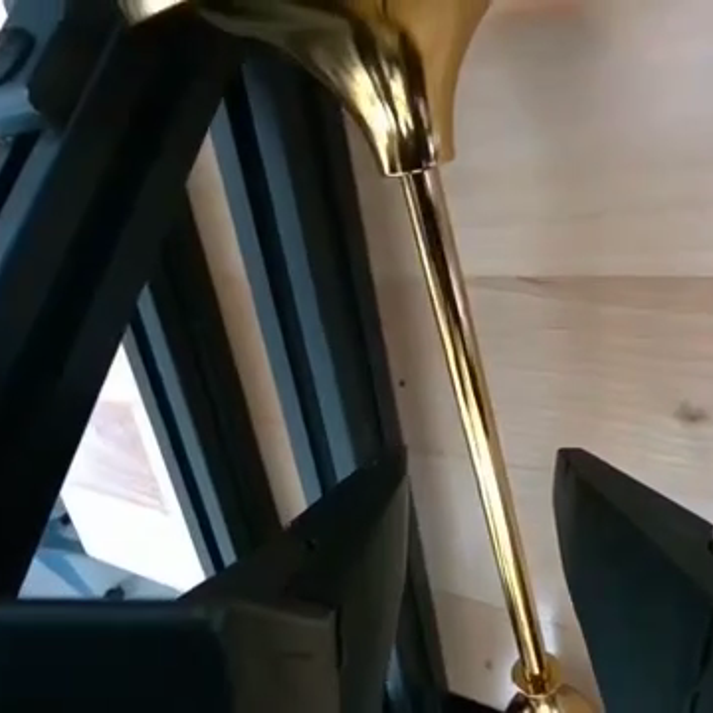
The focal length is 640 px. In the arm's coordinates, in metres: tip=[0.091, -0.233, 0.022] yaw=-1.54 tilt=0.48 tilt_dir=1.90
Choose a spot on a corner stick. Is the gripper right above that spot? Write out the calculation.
Corner stick: pixel (462, 357)
Where the gripper would land: (541, 382)
Gap right in the image ≈ -0.005 m
Gap up in the image ≈ 0.020 m
Image right, in the arm's axes = (cos(yaw), sin(yaw)) = (cos(-1.54), sin(-1.54)) = (0.031, -1.000)
Image up, in the arm's axes = (-sin(yaw), cos(yaw)) = (1.000, 0.031)
Move = gap right * image right + gap up * image up = -0.005 * (0.031, -1.000) + 0.020 * (1.000, 0.031) = (0.020, 0.006) m
New position = tip + move = (0.091, -0.233) + (0.020, 0.006) = (0.111, -0.227) m
Length of the move = sqrt(0.020^2 + 0.006^2) = 0.021 m
Lined up (within 0.02 m)? 0.021 >= 0.02, so no
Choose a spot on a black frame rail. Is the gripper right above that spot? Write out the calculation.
Black frame rail: pixel (78, 339)
Where the gripper would land: (541, 382)
Gap right in the image ≈ -0.048 m
Gap up in the image ≈ 0.029 m
Image right, in the arm's axes = (cos(yaw), sin(yaw)) = (cos(-1.54), sin(-1.54)) = (0.031, -1.000)
Image up, in the arm's axes = (-sin(yaw), cos(yaw)) = (1.000, 0.031)
Move = gap right * image right + gap up * image up = -0.048 * (0.031, -1.000) + 0.029 * (1.000, 0.031) = (0.028, 0.049) m
New position = tip + move = (0.091, -0.233) + (0.028, 0.049) = (0.119, -0.184) m
Length of the move = sqrt(0.028^2 + 0.049^2) = 0.056 m
Lined up (within 0.02 m)? 0.056 >= 0.02, so no
